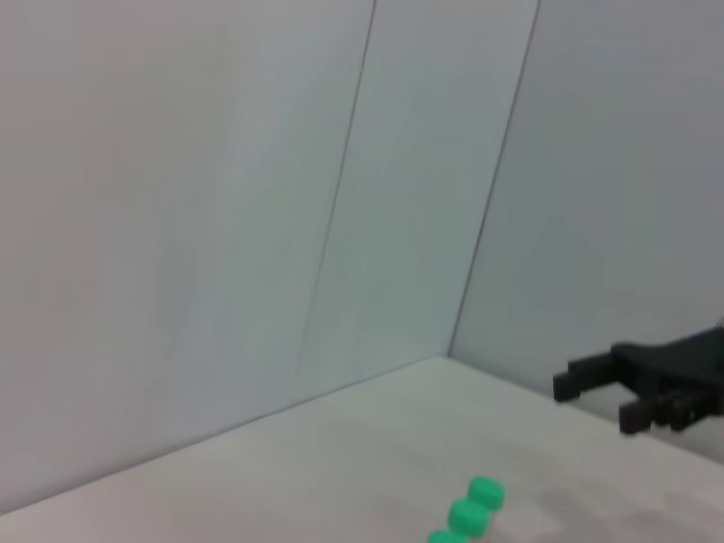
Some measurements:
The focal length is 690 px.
The point at <326, 477> sits 59.9 cm from the camera.
The point at <170, 265> appears at a camera distance of 52.9 cm.
The actual distance between the point at <274, 481> and the point at <668, 104> is close to 67.0 cm.
For the point at <668, 104> versus the point at <274, 481>, the deeper object is the point at <668, 104>.
